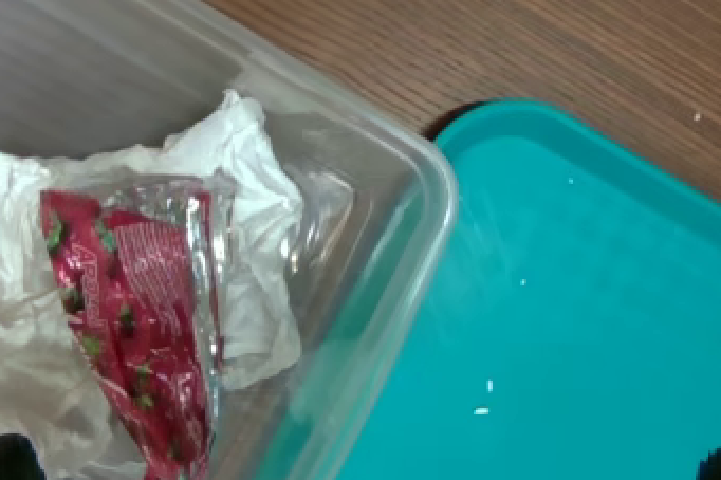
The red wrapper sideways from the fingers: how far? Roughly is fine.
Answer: 8 cm left
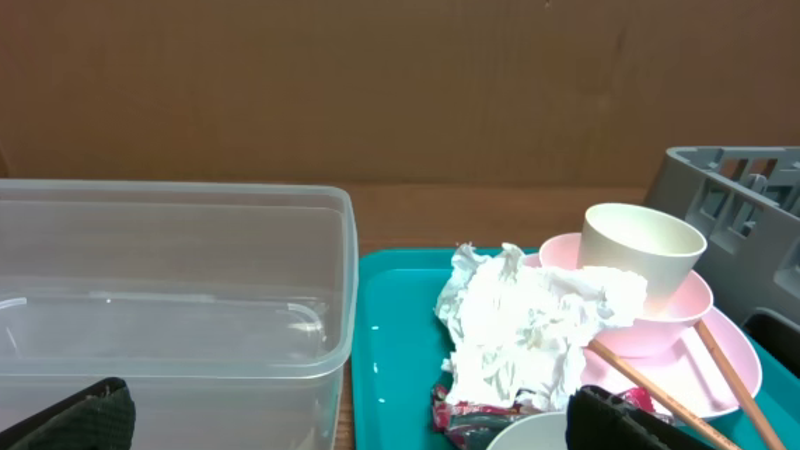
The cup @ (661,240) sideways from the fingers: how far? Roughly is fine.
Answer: 22 cm right
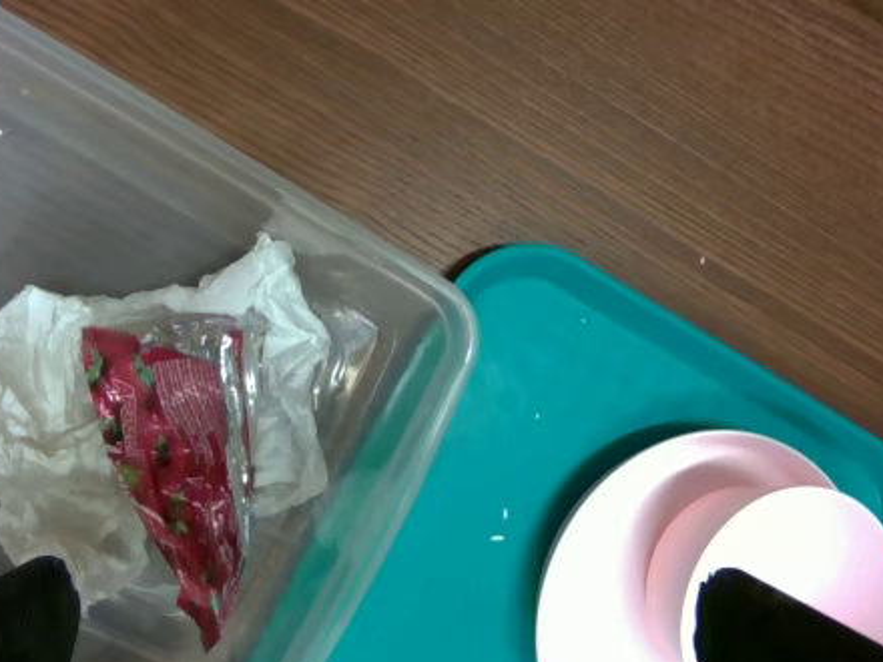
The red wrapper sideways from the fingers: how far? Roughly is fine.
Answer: 8 cm left
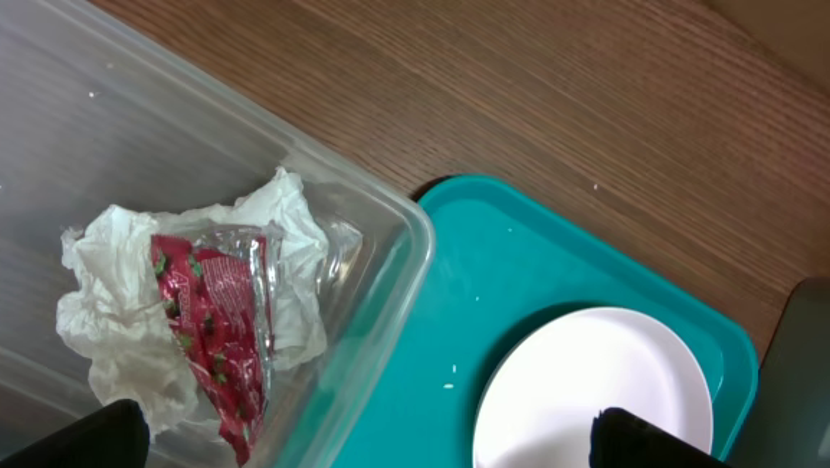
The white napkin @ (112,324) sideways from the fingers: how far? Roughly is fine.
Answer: 14 cm left
